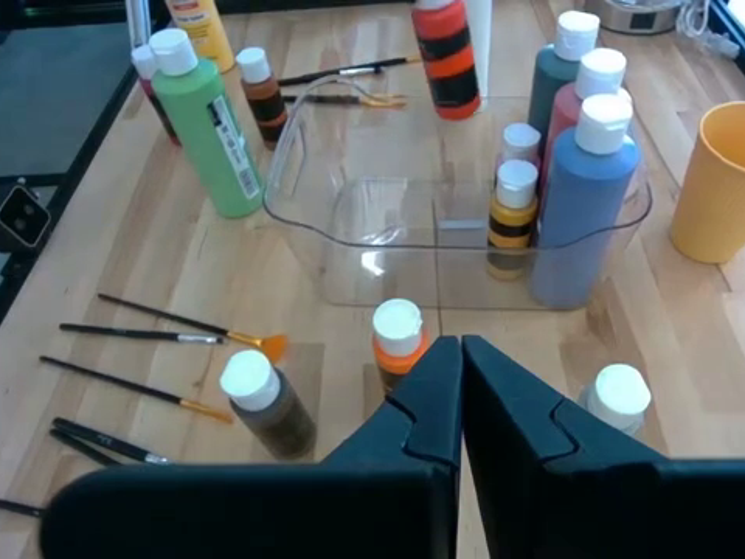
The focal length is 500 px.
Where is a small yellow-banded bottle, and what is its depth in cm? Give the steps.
Position in the image: (514, 201)
Opposite edges: (507, 280), (518, 159)
Apparent size = √((518 − 507)² + (280 − 159)²) = 121 px
True size ≈ 8.3 cm
Depth = focal length × true size / apparent size = 500 × 8.3 / 121 = 34.3 cm
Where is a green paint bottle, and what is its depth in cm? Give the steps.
Position in the image: (187, 83)
Opposite edges: (162, 31), (250, 211)
Apparent size = √((250 − 162)² + (211 − 31)²) = 200 px
True size ≈ 16.0 cm
Depth = focal length × true size / apparent size = 500 × 16.0 / 200 = 40.0 cm
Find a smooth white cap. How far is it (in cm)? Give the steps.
Position in the image: (576, 30)
Opposite edges: (555, 33), (595, 39)
Apparent size = √((595 − 555)² + (39 − 33)²) = 40 px
True size ≈ 2.7 cm
Depth = focal length × true size / apparent size = 500 × 2.7 / 40 = 33.8 cm
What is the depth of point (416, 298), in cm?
39.4
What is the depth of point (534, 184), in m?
0.339
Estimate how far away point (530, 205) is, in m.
0.354
